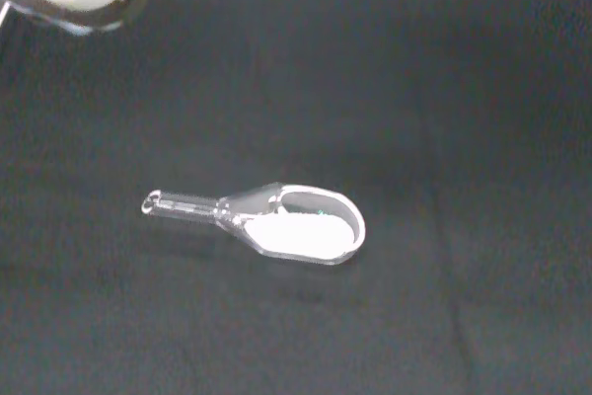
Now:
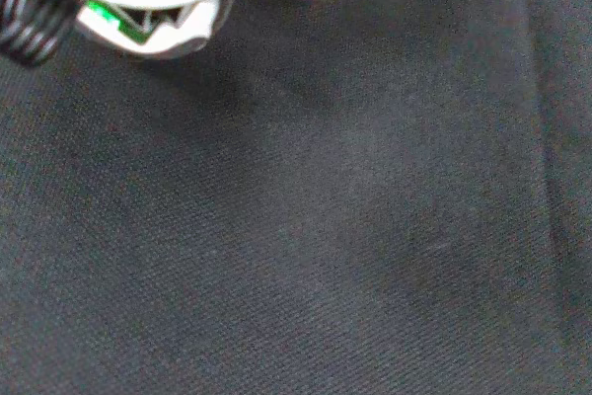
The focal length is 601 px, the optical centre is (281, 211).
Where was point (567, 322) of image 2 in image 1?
out of view
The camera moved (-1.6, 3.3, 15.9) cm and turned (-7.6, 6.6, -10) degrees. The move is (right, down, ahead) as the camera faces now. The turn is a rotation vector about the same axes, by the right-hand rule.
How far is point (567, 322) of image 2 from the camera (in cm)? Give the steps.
Match in image 1: out of view, so can't triangulate
Depth ≈ 12.4 cm
